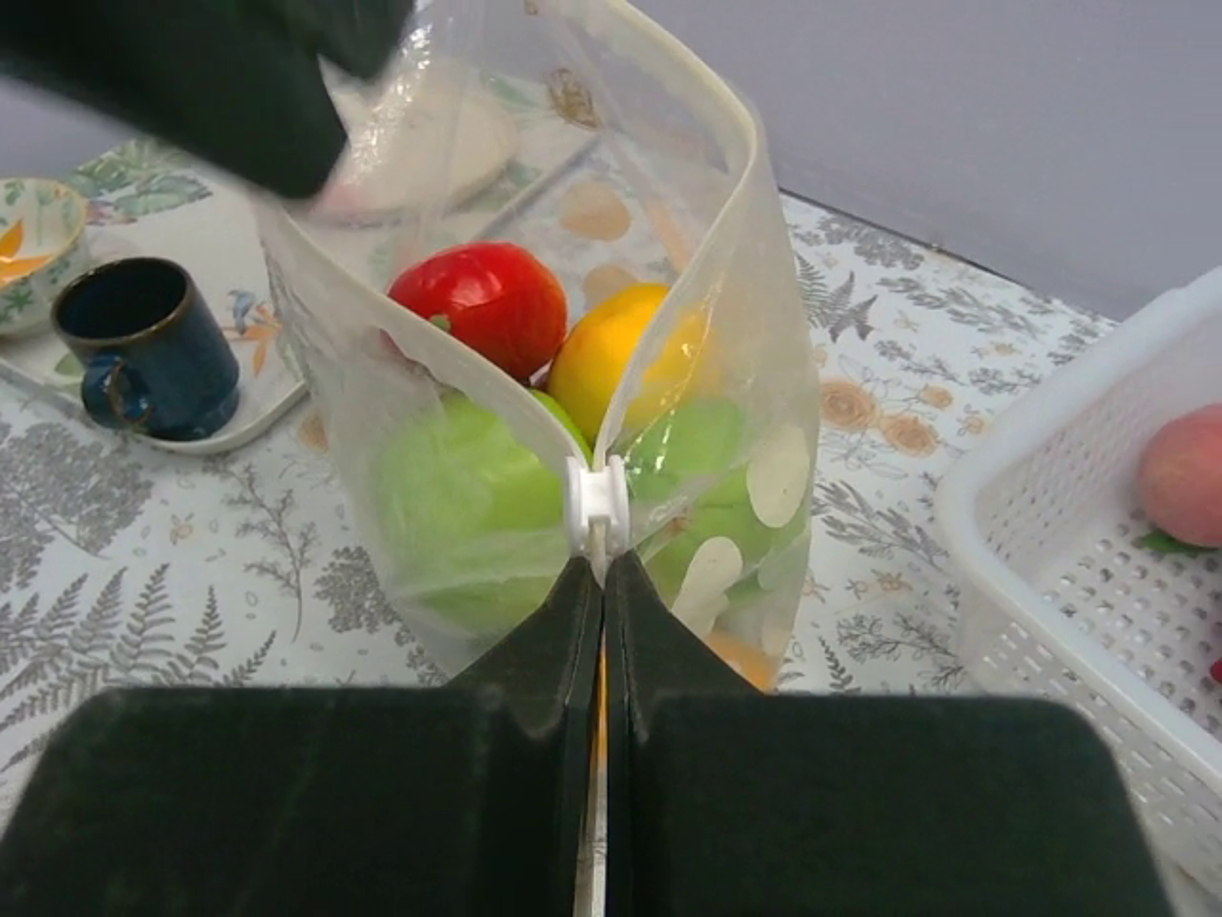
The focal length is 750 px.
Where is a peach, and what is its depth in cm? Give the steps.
Pixel: (1180, 459)
Endpoints: (1179, 417), (1179, 539)
Apparent size = 539 - 417 = 122 px
Real size ≈ 5.8 cm
Distance from the camera = focal length * real size / apparent size = 750 * 5.8 / 122 = 35.7 cm
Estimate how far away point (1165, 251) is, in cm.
47.5
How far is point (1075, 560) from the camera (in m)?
0.36
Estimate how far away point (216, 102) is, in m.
0.09
